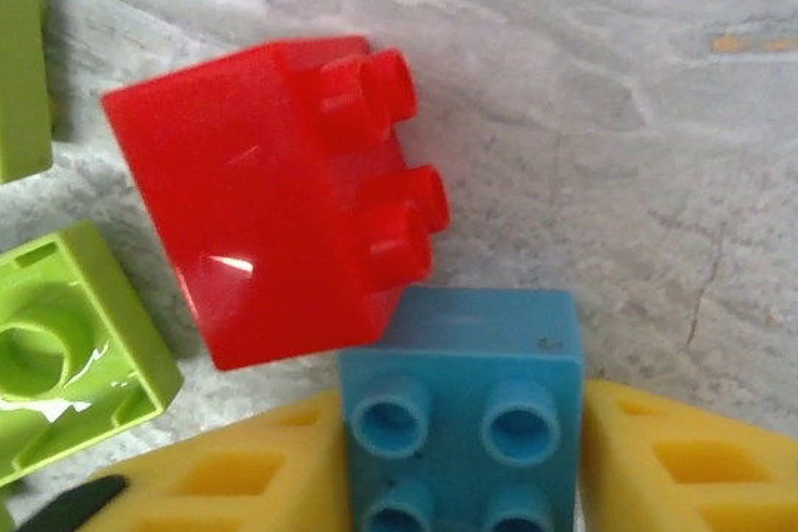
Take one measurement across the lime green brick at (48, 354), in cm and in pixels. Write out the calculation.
Real size ≈ 3.1 cm
Edge pixels: (4, 255), (88, 443)
Size in the image = sqrt((88 - 4)^2 + (443 - 255)^2) = 206 px
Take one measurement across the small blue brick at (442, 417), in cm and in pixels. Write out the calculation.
Real size ≈ 2.9 cm
Edge pixels: (345, 417), (579, 417)
Size in the image = 579 - 345 = 234 px
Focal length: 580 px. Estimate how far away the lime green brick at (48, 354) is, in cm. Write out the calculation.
Depth = focal length * real size / size in the image = 580 * 3.1 / 206 = 8.7 cm
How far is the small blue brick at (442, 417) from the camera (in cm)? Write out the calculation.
Depth = focal length * real size / size in the image = 580 * 2.9 / 234 = 7.2 cm
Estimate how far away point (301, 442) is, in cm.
7.2
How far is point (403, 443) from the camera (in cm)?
7.0
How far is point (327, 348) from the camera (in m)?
0.06
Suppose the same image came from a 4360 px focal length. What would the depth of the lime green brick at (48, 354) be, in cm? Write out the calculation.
Depth = focal length * real size / size in the image = 4360 * 3.1 / 206 = 65.6 cm
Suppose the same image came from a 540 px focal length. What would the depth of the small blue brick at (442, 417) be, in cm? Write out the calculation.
Depth = focal length * real size / size in the image = 540 * 2.9 / 234 = 6.7 cm
